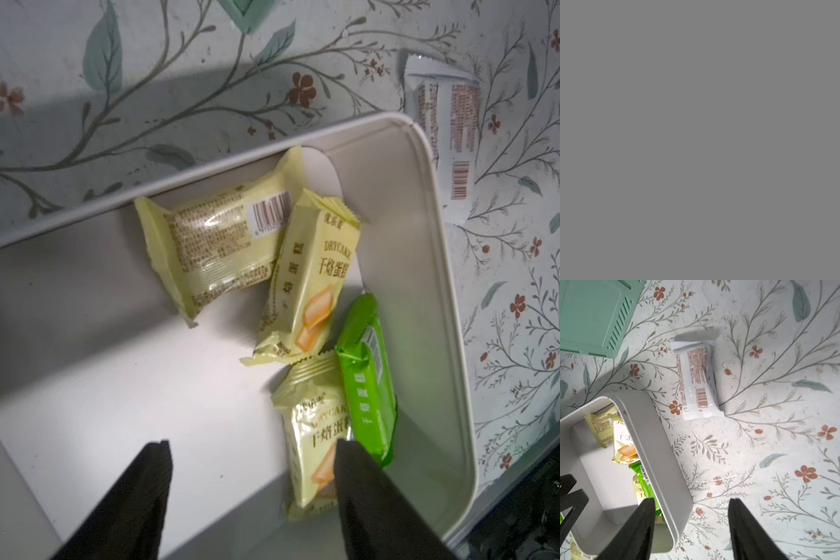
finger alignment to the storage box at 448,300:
0.087 m right / 0.019 m up.
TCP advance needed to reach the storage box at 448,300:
0.055 m.
